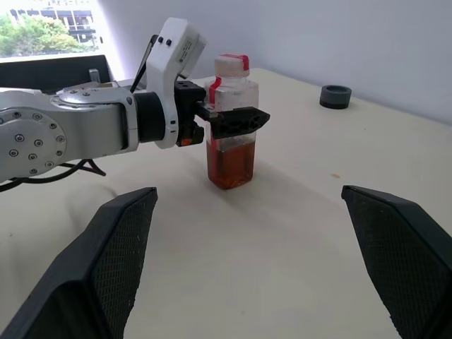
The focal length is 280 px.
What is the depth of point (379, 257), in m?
0.080
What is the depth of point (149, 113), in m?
0.253
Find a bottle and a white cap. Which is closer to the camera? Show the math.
Bottle: at (229, 155), depth ≈ 33.3 cm
White cap: at (229, 65), depth ≈ 28.3 cm
Compare the depths: 28.3 < 33.3
Closer: white cap
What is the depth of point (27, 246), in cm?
28.6
